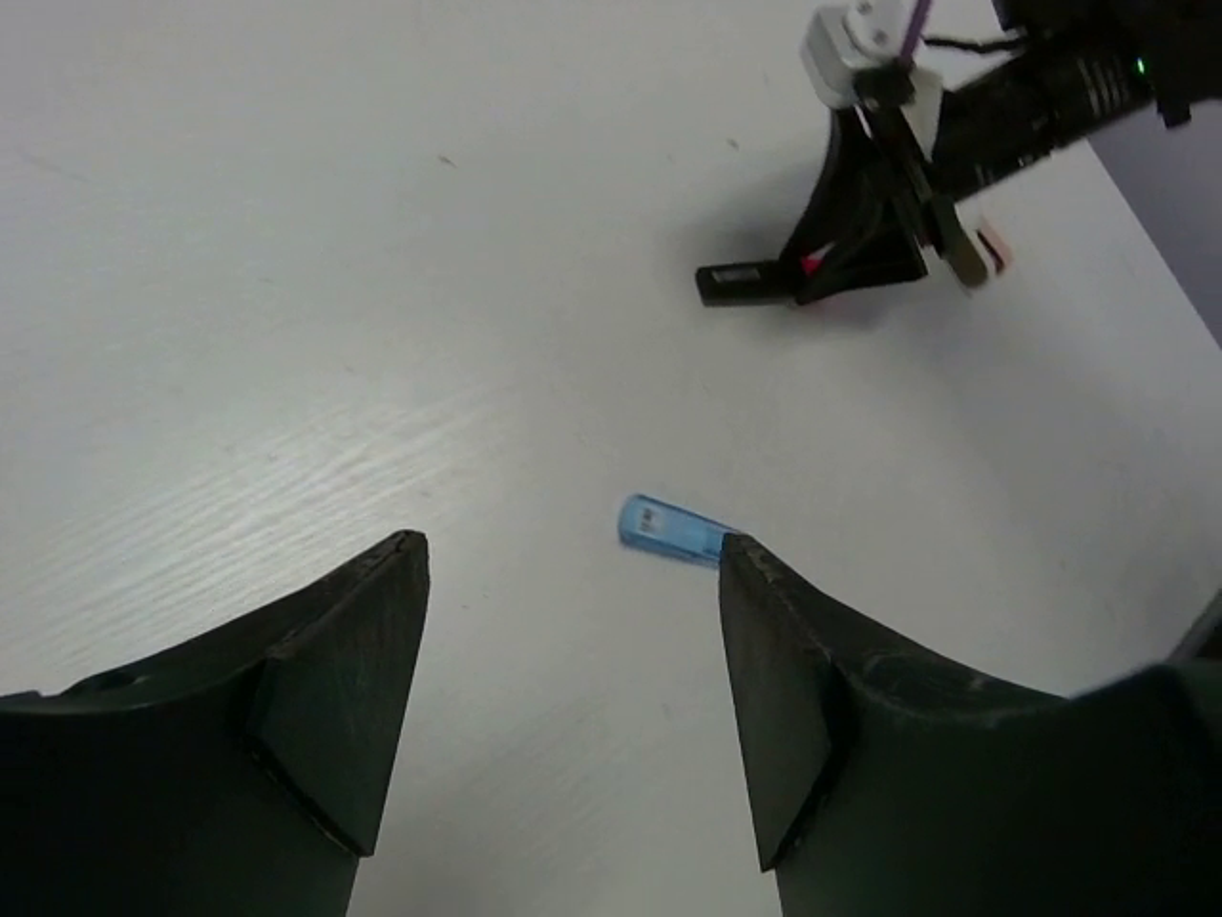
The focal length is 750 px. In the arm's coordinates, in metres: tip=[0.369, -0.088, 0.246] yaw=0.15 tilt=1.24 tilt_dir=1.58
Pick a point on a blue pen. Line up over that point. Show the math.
Blue pen: at (655, 526)
Going straight down, the gripper lands at: (406, 646)
Offset right in the picture ≈ 0.124 m
Offset up in the picture ≈ 0.066 m
Picture right, in the arm's axes = (cos(yaw), sin(yaw)) = (cos(0.15), sin(0.15)) = (0.989, 0.149)
Picture up, in the arm's axes = (-sin(yaw), cos(yaw)) = (-0.149, 0.989)
Move = offset right × picture right + offset up × picture up = 0.124 × (0.989, 0.149) + 0.066 × (-0.149, 0.989) = (0.113, 0.084) m
Target = tip + move = (0.369, -0.088) + (0.113, 0.084) = (0.482, -0.004) m
Distance to move = √(0.113² + 0.084²) = 0.141 m
Lined up to begin with (within 0.02 m)? 0.141 ≥ 0.02, so no
